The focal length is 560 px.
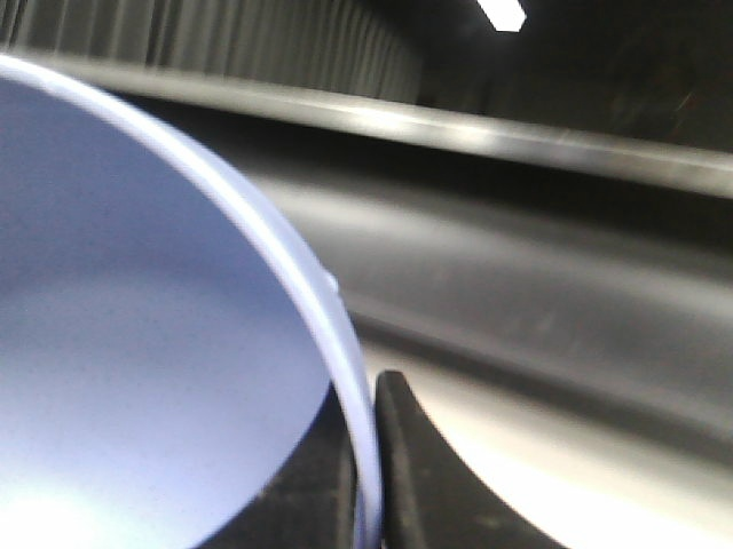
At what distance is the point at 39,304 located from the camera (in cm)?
14.3

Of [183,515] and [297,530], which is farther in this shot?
[183,515]

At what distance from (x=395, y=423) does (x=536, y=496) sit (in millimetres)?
292

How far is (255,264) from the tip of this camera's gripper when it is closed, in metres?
0.042

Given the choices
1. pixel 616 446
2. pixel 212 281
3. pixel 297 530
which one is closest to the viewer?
pixel 297 530

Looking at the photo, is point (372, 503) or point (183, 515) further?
point (183, 515)

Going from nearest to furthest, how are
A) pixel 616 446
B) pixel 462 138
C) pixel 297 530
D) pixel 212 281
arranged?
1. pixel 297 530
2. pixel 212 281
3. pixel 462 138
4. pixel 616 446

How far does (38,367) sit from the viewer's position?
14.6 centimetres

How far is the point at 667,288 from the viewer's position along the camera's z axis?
0.277 meters

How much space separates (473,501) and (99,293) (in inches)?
4.39

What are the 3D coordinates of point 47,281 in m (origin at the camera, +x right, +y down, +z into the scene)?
(-0.080, 0.005, 0.141)

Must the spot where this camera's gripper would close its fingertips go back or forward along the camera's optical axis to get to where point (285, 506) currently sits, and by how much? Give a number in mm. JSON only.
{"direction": "back", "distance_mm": 48}

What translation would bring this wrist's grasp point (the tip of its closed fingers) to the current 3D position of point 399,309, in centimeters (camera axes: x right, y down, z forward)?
(1.6, -0.5, 20.5)

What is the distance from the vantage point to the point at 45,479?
0.148 meters

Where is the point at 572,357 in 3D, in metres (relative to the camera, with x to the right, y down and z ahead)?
(0.103, 0.049, 0.289)

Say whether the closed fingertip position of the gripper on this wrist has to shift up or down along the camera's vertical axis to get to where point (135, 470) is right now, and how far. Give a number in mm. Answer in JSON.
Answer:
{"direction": "down", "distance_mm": 23}

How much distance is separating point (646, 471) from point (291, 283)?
316 mm

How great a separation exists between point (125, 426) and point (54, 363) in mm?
24

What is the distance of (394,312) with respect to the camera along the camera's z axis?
0.322m

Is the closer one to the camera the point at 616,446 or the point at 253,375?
the point at 253,375

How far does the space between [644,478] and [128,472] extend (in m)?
0.288

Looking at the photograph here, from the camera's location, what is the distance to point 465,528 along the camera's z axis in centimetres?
6.4

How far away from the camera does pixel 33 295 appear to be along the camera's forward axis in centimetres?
14.2

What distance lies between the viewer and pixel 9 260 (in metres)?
0.137

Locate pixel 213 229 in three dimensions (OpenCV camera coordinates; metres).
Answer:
(-0.035, -0.007, 0.124)

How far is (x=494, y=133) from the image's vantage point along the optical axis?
0.895 feet
